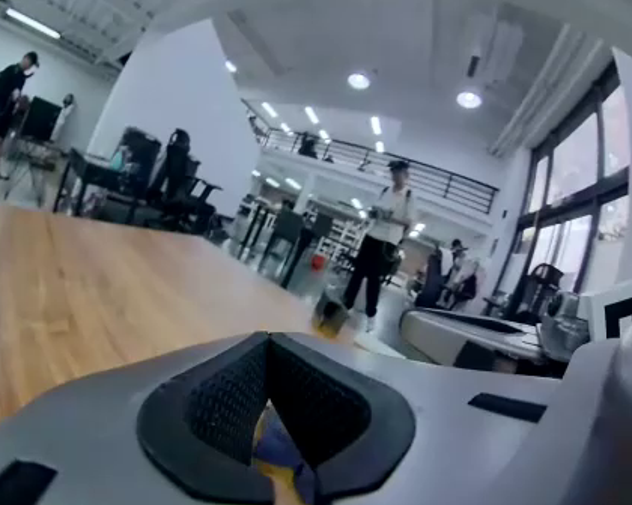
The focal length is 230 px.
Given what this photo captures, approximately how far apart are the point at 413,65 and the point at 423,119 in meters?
1.538

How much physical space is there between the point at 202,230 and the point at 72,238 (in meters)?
2.635

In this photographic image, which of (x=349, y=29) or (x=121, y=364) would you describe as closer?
(x=121, y=364)

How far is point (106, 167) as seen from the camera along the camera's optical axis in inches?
41.46

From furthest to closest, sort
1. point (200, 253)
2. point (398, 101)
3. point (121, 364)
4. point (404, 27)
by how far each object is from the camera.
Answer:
point (398, 101), point (404, 27), point (200, 253), point (121, 364)

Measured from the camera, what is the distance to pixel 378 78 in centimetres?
503.4

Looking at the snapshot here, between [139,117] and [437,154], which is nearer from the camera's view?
[139,117]

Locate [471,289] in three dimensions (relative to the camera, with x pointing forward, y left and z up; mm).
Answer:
(4423, -3177, -798)

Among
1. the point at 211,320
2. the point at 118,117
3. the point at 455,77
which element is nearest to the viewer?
the point at 211,320

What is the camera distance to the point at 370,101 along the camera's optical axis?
5.602 meters

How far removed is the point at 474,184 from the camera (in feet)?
18.046

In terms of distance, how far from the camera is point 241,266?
93.9cm

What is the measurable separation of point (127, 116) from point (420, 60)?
5972mm

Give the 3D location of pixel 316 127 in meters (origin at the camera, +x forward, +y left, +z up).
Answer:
(6.665, -0.152, 3.986)

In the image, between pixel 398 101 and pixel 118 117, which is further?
pixel 398 101

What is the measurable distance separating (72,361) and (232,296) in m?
0.460

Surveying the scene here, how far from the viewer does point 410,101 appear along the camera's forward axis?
531.4 cm

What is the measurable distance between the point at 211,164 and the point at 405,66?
5.114 meters

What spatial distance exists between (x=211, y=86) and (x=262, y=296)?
407.7 cm

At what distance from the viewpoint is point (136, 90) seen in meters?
1.829

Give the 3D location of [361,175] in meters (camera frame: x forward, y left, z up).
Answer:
(6.105, -1.310, 2.091)

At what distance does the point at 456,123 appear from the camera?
5.304 meters

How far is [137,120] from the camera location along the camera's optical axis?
2.057 metres
